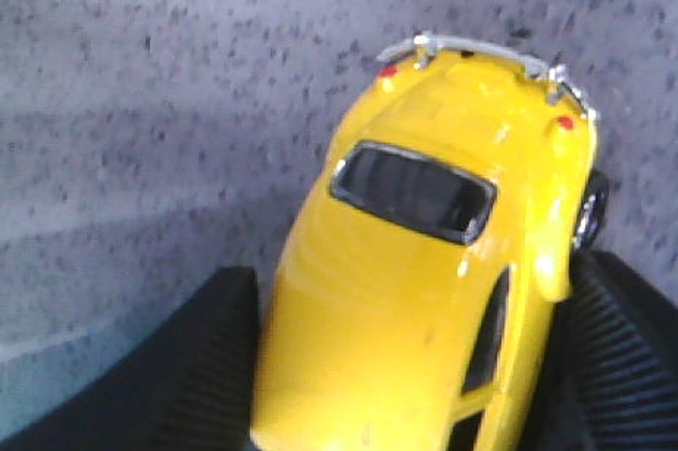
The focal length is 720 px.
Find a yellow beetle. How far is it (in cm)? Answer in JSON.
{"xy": [452, 203], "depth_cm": 10.0}
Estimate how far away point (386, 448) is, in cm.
9.5
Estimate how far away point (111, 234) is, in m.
0.19
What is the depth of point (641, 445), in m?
0.09
